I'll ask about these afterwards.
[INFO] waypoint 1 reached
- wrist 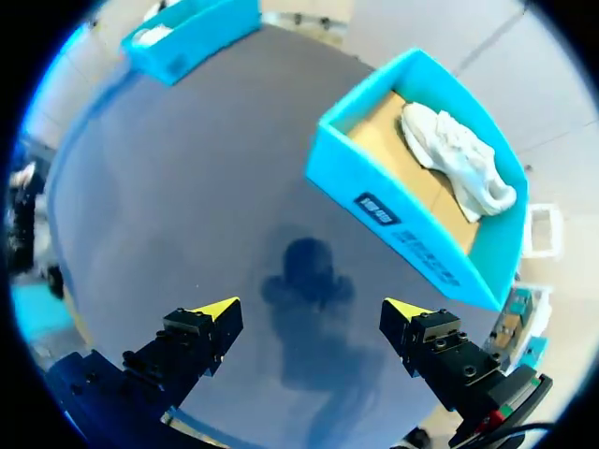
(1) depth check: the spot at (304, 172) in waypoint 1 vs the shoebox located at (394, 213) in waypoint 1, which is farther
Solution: the spot at (304, 172) in waypoint 1
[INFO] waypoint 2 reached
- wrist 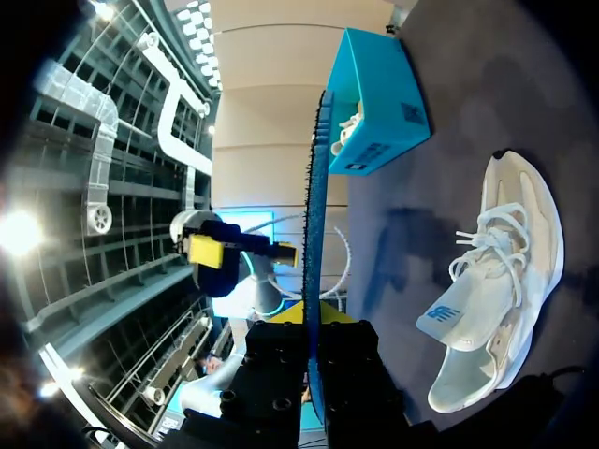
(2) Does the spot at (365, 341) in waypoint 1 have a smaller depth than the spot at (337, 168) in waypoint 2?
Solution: yep
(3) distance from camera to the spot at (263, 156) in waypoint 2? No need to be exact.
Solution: 1864 millimetres
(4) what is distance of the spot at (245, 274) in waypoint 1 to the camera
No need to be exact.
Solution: 275 millimetres
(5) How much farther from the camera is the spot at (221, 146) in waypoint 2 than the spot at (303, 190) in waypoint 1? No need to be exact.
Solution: 1492 millimetres
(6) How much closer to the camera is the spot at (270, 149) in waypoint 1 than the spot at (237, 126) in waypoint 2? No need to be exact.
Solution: 1488 millimetres
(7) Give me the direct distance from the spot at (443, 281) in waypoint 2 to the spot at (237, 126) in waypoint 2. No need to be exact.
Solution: 2180 millimetres
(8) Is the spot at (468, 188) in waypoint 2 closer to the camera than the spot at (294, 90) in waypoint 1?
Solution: yep
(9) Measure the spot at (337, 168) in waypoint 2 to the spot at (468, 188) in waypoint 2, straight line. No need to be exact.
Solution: 395 millimetres
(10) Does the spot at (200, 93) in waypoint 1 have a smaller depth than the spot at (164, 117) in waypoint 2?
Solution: yep
